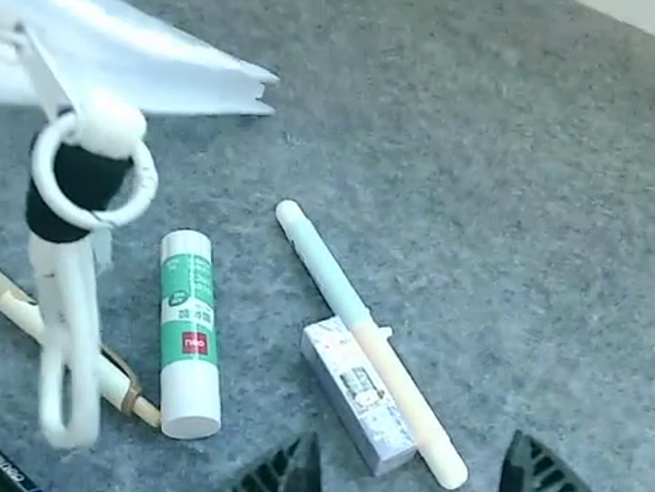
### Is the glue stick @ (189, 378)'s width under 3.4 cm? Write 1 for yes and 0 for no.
1

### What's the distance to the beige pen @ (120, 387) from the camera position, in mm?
219 mm.

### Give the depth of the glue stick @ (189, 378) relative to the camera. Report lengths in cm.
21.5 cm.

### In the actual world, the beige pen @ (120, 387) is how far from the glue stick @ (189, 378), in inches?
1.0 in.

